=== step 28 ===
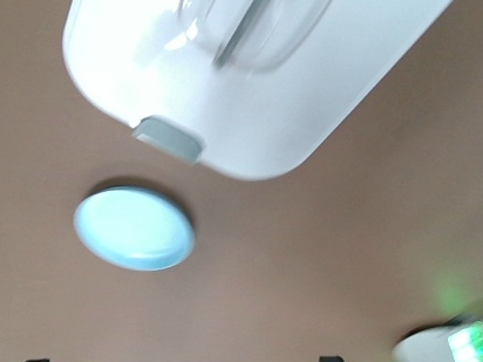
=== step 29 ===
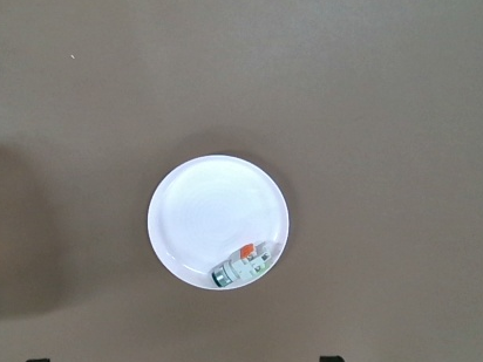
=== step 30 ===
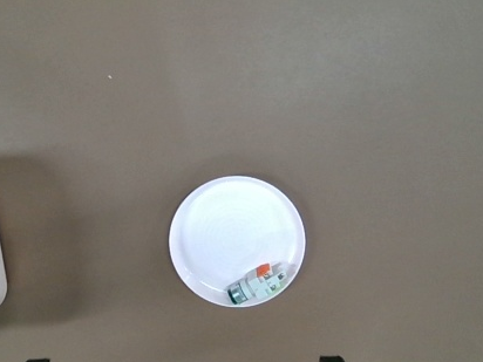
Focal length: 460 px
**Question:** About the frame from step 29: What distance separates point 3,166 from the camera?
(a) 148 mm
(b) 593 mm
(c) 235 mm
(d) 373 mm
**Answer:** b

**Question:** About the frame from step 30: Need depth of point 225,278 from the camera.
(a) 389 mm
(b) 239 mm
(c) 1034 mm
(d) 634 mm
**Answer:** d

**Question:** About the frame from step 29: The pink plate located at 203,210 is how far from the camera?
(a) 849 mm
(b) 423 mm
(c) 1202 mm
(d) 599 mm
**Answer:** d

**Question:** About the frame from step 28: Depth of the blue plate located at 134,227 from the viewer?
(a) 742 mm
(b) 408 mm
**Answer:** a

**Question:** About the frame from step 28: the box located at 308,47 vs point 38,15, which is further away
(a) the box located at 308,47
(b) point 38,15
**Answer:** b

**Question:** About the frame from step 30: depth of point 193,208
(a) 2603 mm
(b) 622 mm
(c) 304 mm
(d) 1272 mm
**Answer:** b

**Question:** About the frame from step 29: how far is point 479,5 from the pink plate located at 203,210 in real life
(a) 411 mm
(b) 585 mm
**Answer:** a

